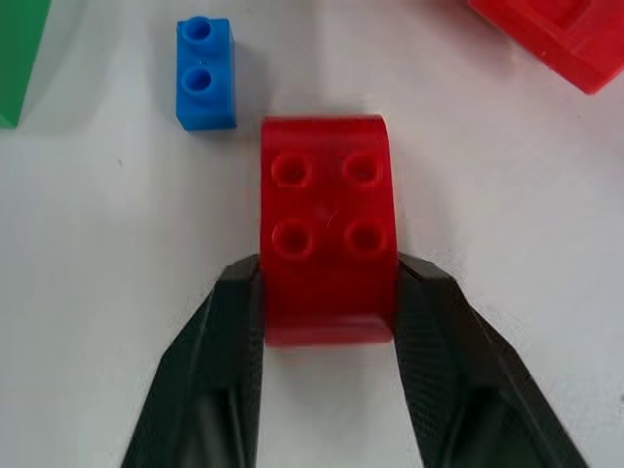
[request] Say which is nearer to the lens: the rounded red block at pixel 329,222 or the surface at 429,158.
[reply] Looks like the rounded red block at pixel 329,222.
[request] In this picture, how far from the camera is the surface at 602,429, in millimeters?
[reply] Depth: 101 millimeters.
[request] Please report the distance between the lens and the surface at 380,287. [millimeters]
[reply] That's 83 millimeters.
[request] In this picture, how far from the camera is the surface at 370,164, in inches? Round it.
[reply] I'd estimate 4 inches.
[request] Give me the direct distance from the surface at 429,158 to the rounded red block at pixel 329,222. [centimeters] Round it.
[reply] I'd say 5 centimeters.
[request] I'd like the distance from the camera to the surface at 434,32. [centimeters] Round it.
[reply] I'd say 12 centimeters.
